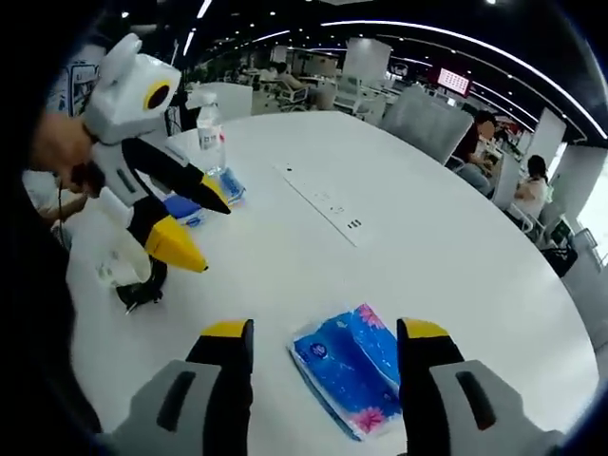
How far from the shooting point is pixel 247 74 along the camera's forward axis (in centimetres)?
366.9

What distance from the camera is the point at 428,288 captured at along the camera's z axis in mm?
272

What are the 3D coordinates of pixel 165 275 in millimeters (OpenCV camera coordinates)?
(-217, 62, 212)

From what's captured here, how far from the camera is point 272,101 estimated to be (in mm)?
3596

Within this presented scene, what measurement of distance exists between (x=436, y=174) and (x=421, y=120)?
1.367ft

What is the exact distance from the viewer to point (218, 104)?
159.9 cm

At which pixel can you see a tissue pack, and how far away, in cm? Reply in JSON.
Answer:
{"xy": [350, 371], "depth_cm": 16.0}

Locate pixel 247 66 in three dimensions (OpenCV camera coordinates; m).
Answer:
(-1.887, -4.167, 3.550)

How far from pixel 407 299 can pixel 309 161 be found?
38.2 centimetres

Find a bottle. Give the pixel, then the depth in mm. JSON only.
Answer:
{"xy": [210, 135], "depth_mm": 323}

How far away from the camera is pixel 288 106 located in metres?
3.482

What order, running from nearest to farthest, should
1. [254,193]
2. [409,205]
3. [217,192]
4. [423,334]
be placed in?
[423,334]
[217,192]
[254,193]
[409,205]

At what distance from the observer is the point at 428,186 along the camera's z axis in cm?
50.7

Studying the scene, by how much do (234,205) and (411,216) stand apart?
35.0 cm

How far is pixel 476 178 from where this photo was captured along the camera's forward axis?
5.265 feet

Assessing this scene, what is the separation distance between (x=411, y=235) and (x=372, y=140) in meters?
0.490

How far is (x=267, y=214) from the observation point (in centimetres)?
33.1

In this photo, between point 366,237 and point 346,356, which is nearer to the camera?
point 346,356

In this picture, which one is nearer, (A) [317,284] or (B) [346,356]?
(B) [346,356]
